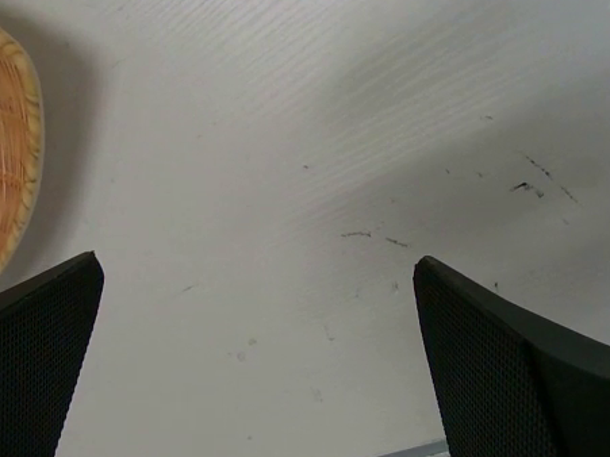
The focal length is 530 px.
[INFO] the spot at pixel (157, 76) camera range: 27 centimetres.
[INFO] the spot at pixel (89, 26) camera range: 27 centimetres.
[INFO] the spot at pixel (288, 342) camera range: 33 centimetres.
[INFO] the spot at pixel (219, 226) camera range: 30 centimetres.
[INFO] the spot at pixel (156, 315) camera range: 34 centimetres.
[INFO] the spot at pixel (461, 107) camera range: 24 centimetres.
